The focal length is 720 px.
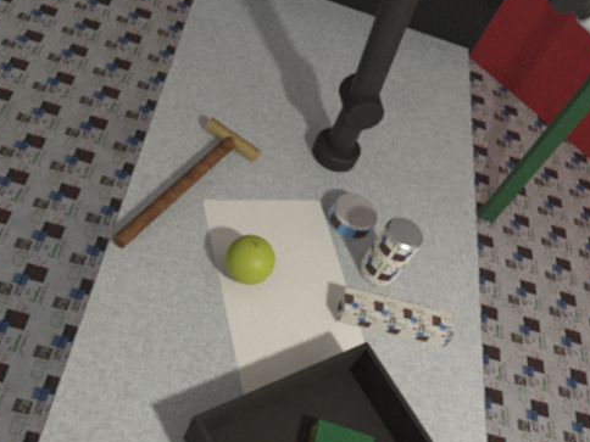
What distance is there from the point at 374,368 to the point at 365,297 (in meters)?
0.14

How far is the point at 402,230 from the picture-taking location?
1.18 m

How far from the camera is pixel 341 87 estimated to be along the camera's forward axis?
1.31 metres

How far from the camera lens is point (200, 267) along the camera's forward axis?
45.78 inches

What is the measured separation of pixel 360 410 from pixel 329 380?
0.215 feet

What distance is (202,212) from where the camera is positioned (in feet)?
4.05

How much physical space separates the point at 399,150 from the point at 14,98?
62.01 inches

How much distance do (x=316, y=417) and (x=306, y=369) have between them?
9.0 centimetres

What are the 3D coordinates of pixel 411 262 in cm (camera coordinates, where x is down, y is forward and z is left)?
(7.6, 131.0, -21.2)

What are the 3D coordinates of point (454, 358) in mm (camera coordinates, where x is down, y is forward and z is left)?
(233, 1205, -269)

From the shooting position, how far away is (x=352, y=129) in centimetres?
133.0

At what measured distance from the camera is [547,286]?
2719 mm

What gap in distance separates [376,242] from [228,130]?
35.3cm

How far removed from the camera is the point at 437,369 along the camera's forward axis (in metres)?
1.18

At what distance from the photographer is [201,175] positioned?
4.147 ft

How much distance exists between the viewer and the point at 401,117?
61.34 inches

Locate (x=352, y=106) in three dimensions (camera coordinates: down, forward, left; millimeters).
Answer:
(-198, 1270, -100)
